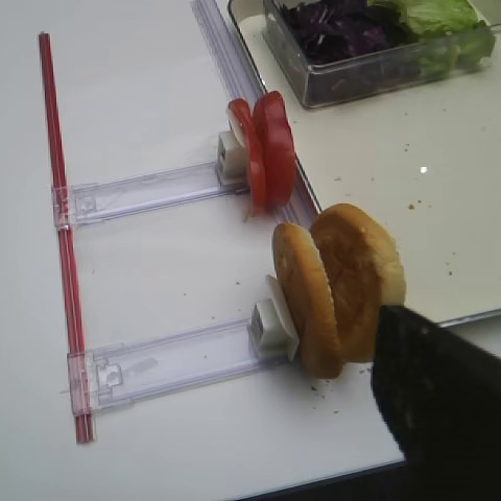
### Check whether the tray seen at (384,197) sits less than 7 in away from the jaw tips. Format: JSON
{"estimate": false}

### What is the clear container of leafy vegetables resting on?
A cream tray

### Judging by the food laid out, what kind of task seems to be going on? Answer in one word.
Cooking

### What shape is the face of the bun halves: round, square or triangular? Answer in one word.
Round

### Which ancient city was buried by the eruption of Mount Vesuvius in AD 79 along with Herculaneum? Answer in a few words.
Pompeii

